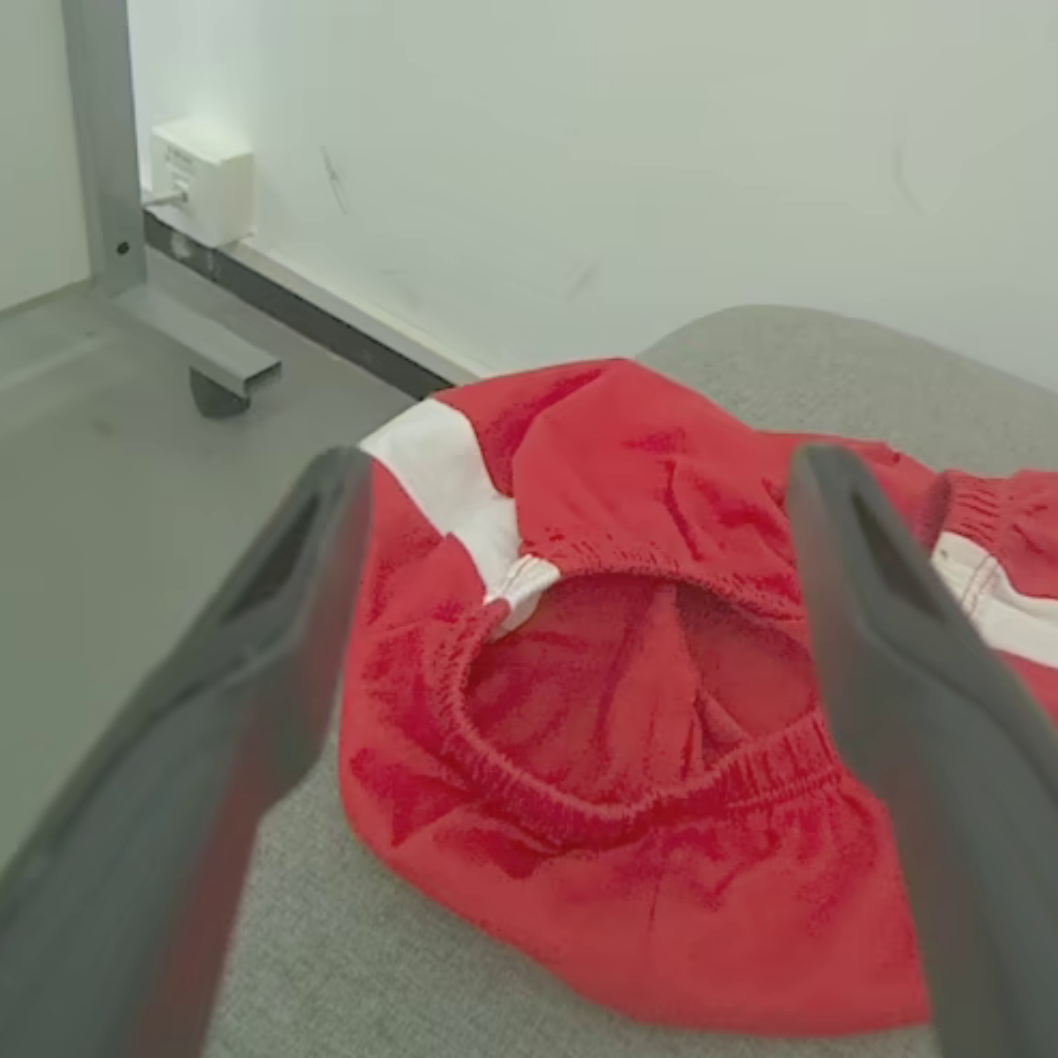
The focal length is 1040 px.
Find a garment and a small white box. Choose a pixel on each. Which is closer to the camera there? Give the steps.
Garment: pixel (599, 786), depth ≈ 26.5 cm
Small white box: pixel (198, 164), depth ≈ 96.2 cm
Comparison: 26.5 < 96.2
Answer: garment
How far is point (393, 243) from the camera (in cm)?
89.9
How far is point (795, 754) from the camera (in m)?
0.264
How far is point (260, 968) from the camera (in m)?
0.240
